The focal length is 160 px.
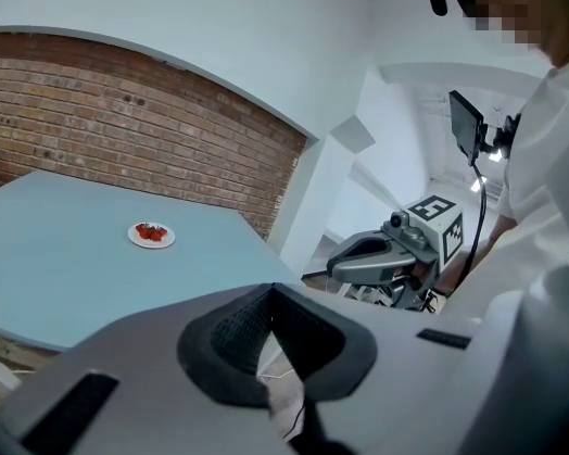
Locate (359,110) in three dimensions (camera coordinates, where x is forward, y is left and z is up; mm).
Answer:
(852, -503, 738)

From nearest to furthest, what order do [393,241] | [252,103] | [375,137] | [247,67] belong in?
[393,241], [247,67], [252,103], [375,137]

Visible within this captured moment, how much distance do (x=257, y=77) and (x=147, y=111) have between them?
1.903ft

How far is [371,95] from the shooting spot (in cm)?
86.6

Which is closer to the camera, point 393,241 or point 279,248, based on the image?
point 393,241

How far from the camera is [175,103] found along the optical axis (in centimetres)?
56.6

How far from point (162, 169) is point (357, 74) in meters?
1.404

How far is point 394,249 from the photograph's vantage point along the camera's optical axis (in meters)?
0.200

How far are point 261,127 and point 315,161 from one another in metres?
0.433

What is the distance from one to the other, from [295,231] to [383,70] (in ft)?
4.888

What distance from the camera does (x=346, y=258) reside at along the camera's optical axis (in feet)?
0.622

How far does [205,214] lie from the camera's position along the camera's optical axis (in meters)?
0.790

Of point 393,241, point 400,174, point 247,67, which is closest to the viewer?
point 393,241

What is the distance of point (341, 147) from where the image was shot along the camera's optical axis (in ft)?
3.663

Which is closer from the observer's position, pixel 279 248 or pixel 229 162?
pixel 229 162

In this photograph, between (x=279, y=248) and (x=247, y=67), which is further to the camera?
(x=279, y=248)

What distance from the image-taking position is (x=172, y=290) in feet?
1.072

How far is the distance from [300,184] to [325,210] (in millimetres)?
320

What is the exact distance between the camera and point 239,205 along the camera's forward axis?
1.065m

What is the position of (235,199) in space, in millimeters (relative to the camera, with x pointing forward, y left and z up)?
(1022, 321, 181)

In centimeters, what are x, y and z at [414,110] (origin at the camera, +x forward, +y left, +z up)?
(186.5, -214.5, 179.7)

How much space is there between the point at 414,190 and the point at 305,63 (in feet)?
12.283

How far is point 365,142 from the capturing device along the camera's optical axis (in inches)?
43.72
